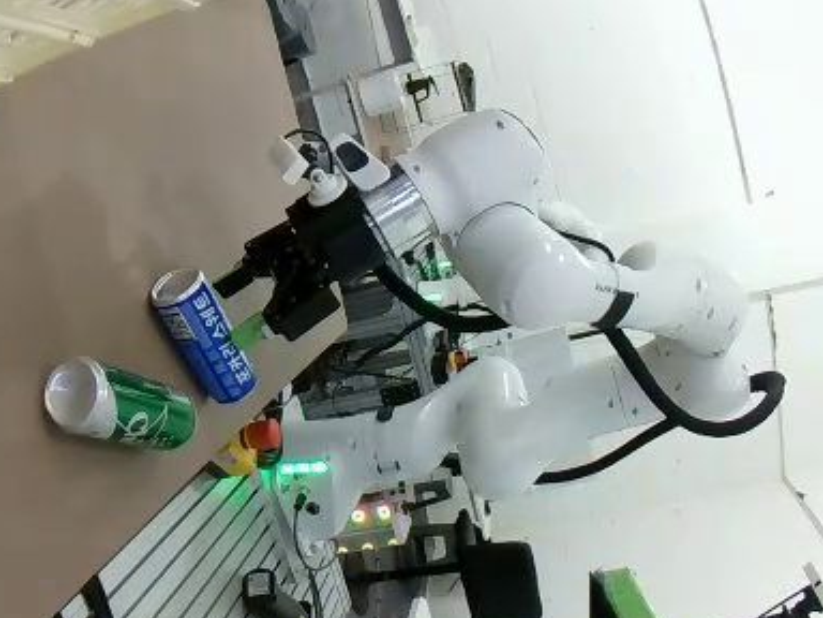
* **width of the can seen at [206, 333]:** 5.7 centimeters.
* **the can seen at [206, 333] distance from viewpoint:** 68.4 centimeters.
